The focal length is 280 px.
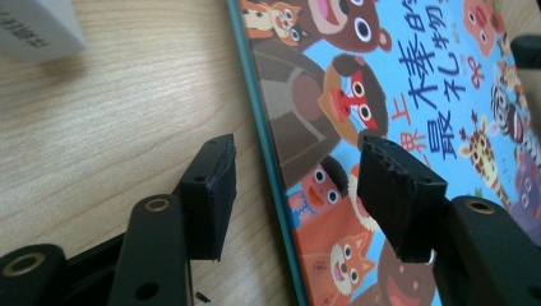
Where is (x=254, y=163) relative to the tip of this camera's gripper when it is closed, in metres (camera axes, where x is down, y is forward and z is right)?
(0.002, 0.004, -0.016)

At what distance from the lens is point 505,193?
0.186m

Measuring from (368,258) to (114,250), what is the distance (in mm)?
84

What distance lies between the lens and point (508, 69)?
0.221m

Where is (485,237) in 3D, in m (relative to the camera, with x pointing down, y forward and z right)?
(0.017, 0.055, 0.043)

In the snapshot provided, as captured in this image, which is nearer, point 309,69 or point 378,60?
point 309,69

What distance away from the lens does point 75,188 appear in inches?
3.28

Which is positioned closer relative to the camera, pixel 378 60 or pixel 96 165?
pixel 96 165

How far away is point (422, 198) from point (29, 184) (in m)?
0.106

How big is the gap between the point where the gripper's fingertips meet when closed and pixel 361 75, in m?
0.056

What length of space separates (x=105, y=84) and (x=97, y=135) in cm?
1.8

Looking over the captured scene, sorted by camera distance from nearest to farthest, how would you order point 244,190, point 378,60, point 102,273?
point 102,273, point 244,190, point 378,60

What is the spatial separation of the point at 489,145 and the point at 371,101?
120 millimetres

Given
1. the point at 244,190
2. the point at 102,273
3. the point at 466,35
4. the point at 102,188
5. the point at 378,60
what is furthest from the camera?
the point at 466,35

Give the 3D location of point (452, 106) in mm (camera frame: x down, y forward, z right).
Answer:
(-29, 167, 111)

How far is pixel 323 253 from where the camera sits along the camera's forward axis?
10.0 centimetres

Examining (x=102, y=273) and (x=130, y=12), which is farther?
(x=130, y=12)

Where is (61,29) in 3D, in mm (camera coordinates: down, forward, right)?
(-31, 69, -52)

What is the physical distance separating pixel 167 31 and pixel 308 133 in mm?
66

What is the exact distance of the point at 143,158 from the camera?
0.094 metres

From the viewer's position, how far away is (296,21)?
105mm

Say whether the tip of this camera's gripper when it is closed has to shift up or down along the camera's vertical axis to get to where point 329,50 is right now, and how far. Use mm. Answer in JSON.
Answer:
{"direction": "up", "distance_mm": 45}

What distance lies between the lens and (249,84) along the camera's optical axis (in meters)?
0.103

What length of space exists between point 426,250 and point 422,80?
0.115 metres

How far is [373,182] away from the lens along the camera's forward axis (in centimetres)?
8.7

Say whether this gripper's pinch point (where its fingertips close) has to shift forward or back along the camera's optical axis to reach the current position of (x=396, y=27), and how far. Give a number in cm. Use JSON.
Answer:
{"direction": "forward", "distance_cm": 3.7}

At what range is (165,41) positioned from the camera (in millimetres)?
104
